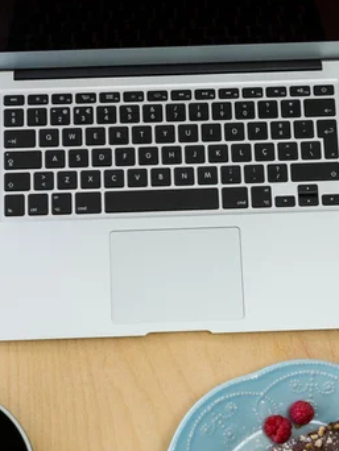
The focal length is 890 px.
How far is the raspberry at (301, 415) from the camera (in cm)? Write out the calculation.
Edge pixels: (301, 400), (301, 427)
Real span ≈ 2.9 cm
Span in the image = 427 - 400 = 27 px
Distance = focal length * real span / span in the image = 890 * 2.9 / 27 = 95.6 cm
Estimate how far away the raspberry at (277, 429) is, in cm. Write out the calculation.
Edge pixels: (277, 414), (277, 444)
Real span ≈ 3.2 cm
Span in the image = 444 - 414 = 30 px
Distance = focal length * real span / span in the image = 890 * 3.2 / 30 = 94.9 cm
